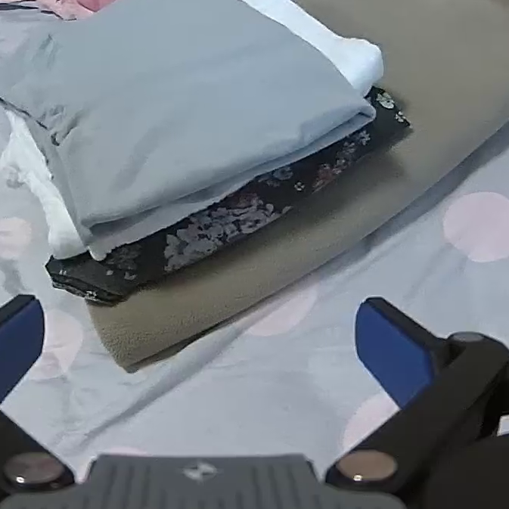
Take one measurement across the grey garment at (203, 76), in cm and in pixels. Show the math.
Physical span ≈ 20.7 cm
Edge pixels: (46, 156), (290, 32)
Apparent span = √((290 - 46)² + (156 - 32)²) = 274 px
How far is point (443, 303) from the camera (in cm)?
36.3
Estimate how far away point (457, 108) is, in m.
0.436
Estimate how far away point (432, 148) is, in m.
0.424
